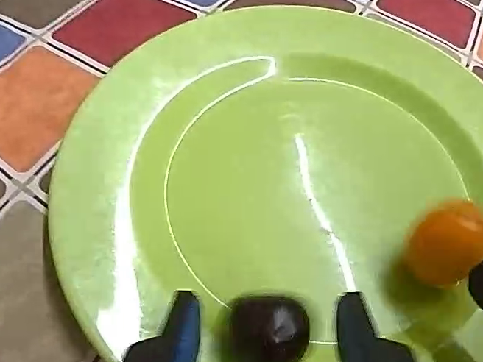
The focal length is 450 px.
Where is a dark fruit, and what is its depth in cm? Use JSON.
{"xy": [271, 328], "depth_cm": 12.7}
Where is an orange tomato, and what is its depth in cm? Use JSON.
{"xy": [450, 239], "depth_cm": 15.2}
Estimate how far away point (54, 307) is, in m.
0.15
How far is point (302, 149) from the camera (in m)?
0.20
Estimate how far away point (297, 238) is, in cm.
17.6
